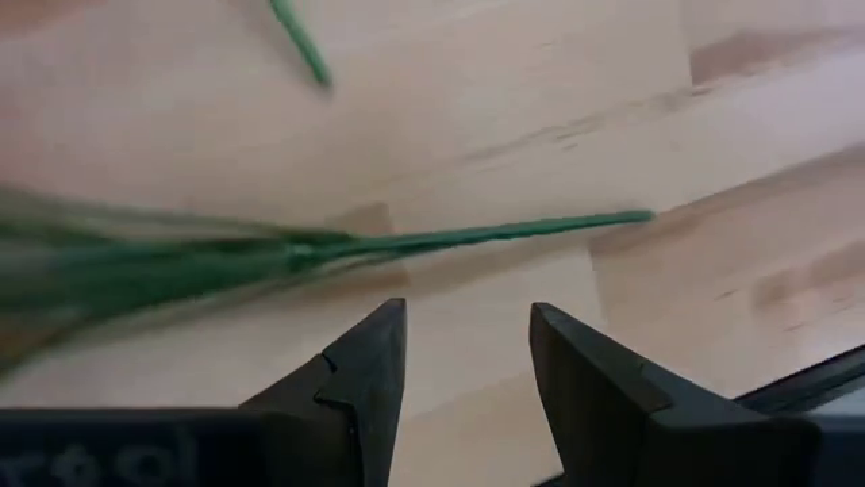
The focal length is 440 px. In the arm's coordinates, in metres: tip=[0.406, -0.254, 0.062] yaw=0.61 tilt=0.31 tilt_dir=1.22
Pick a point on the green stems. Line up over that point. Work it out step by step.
Green stems: at (164, 257)
Where the gripper would land: (430, 279)
Gap right in the picture ≈ -0.083 m
Gap up in the picture ≈ 0.012 m
Picture right, in the arm's axes = (cos(yaw), sin(yaw)) = (cos(0.61), sin(0.61)) = (0.820, 0.573)
Picture up, in the arm's axes = (-sin(yaw), cos(yaw)) = (-0.573, 0.820)
Move = gap right × picture right + gap up × picture up = -0.083 × (0.820, 0.573) + 0.012 × (-0.573, 0.820) = (-0.075, -0.038) m
Target = tip + move = (0.406, -0.254) + (-0.075, -0.038) = (0.331, -0.292) m
Distance to move = √((-0.075)² + (-0.038)²) = 0.084 m
Lined up to begin with (within 0.02 m)? 0.084 ≥ 0.02, so no
